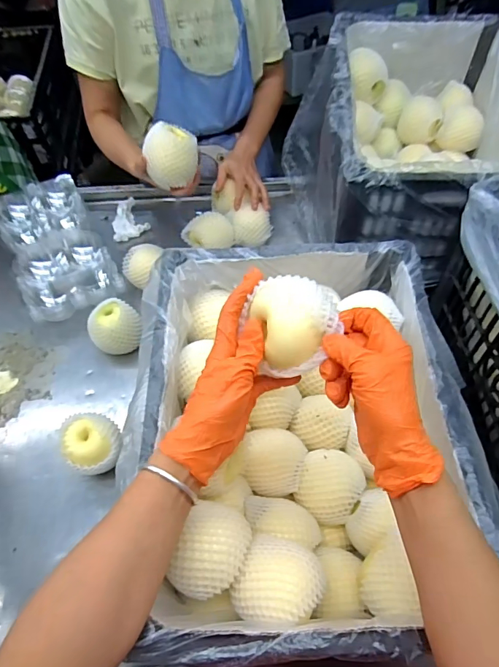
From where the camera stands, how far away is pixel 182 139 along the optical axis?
2.536ft

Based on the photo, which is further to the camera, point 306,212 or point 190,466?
point 306,212

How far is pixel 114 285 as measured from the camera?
868 millimetres

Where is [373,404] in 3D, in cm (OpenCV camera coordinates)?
(10.1, 6.0, 32.5)

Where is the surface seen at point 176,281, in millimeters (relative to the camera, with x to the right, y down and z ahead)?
(-92, -59, 568)

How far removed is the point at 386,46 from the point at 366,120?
0.15 metres

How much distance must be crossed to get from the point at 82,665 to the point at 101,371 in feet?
1.92

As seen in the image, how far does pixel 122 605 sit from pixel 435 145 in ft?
3.33

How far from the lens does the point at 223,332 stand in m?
0.40

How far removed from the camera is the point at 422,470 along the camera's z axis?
0.31 meters

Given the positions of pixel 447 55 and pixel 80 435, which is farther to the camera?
pixel 447 55

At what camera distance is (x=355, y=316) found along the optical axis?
385 mm

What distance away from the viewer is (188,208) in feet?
3.39

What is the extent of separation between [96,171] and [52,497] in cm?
160.5

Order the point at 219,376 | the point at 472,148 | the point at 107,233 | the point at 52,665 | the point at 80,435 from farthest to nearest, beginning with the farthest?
the point at 107,233
the point at 472,148
the point at 80,435
the point at 219,376
the point at 52,665

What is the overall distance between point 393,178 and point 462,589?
1.901ft

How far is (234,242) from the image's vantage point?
0.92 meters

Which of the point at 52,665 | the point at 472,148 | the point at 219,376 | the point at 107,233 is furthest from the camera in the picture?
the point at 107,233

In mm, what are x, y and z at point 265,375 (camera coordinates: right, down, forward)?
(18, 46, 416)

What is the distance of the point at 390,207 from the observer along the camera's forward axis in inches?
28.74

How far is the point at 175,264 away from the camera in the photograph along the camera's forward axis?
576 millimetres

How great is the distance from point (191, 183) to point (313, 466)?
556 millimetres

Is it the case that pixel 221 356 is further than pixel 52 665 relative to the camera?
Yes
